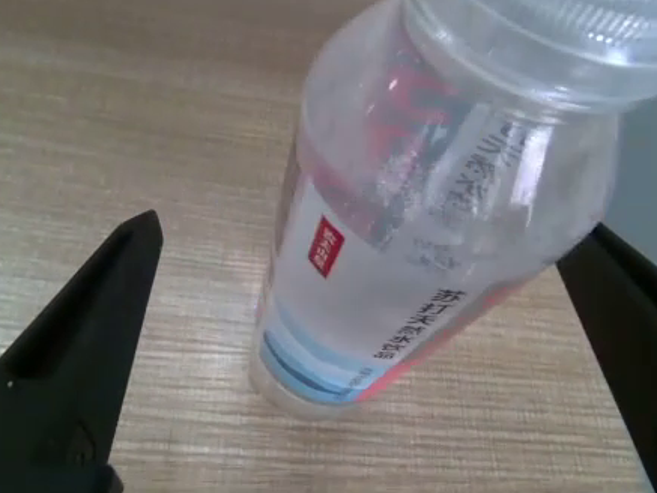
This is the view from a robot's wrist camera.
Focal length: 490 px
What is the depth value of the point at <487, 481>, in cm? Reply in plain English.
The estimated depth of the point at <487, 481> from the camera is 20.4 centimeters.

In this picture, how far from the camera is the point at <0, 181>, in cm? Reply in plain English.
The point at <0, 181> is at a depth of 22.1 centimeters.

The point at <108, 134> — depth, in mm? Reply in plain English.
The camera sees the point at <108, 134> at a depth of 246 millimeters.

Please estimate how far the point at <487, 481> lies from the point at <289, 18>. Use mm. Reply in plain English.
The point at <487, 481> and the point at <289, 18> are 290 millimeters apart.

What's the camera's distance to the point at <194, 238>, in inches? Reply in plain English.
From where the picture was taken, the point at <194, 238> is about 9.1 inches away.

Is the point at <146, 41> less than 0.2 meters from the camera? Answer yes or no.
No

